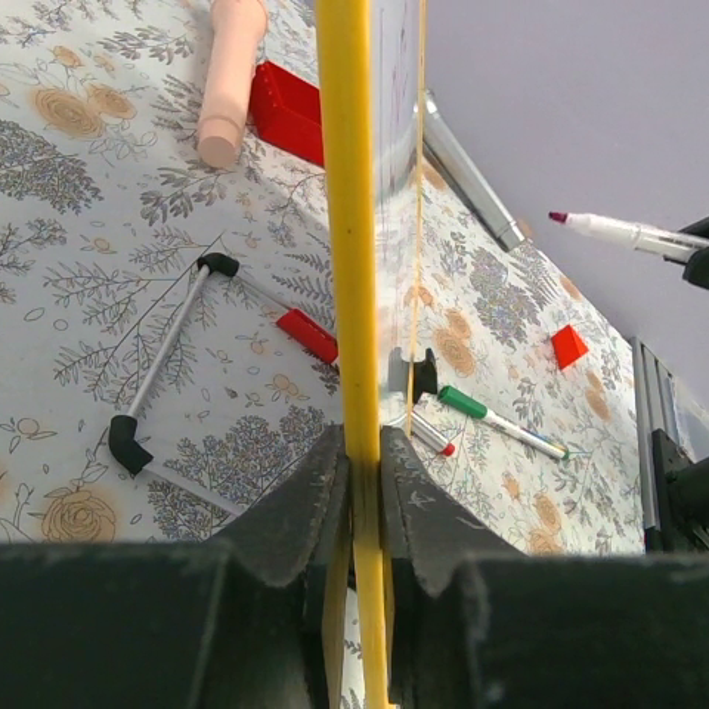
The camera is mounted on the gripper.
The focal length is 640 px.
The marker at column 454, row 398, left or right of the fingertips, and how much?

6.0 centimetres right, approximately.

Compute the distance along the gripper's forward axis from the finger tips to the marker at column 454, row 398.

It's 19.1 centimetres.

